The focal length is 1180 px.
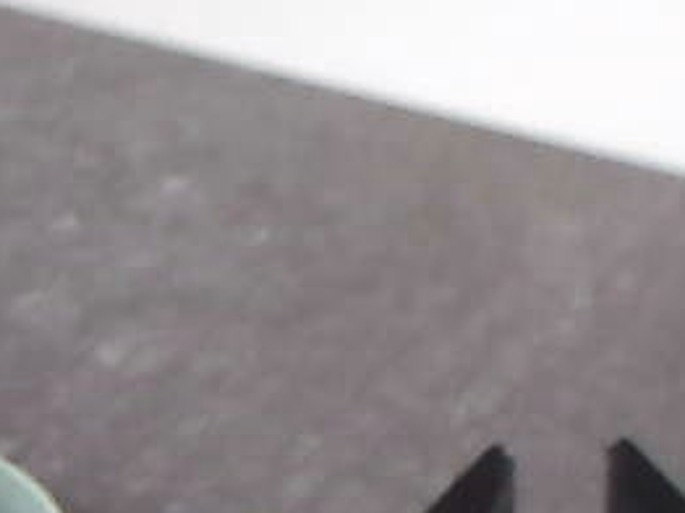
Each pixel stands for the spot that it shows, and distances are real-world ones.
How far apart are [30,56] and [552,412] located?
0.54 metres

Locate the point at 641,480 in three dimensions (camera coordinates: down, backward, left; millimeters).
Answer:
(21, -110, -28)

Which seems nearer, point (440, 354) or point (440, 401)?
point (440, 401)

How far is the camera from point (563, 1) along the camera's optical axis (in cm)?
74.7

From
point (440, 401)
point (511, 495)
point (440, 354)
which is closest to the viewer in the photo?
point (511, 495)

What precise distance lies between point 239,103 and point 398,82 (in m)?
0.11

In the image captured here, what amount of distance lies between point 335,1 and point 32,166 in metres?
0.23

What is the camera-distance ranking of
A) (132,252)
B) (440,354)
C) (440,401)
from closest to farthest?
(440,401), (440,354), (132,252)

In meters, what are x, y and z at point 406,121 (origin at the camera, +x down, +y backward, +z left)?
(-0.094, -0.822, -0.044)

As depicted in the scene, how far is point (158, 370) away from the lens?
0.55 metres

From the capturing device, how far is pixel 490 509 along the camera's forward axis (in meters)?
0.11

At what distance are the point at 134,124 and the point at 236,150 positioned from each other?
7.4 centimetres

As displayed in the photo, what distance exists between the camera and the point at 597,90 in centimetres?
76.1

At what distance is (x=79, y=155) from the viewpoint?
0.75 meters

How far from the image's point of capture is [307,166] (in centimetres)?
74.9

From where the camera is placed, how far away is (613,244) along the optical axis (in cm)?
66.8

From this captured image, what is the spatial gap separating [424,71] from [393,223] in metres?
0.18

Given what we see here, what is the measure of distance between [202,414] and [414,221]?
21.5 cm

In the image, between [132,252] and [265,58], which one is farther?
[265,58]

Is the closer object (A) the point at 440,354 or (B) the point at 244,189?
(A) the point at 440,354

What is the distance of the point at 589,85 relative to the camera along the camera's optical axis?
30.05 inches

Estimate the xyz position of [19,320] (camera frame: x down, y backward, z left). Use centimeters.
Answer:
(2.9, -57.9, 14.5)

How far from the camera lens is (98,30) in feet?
3.14
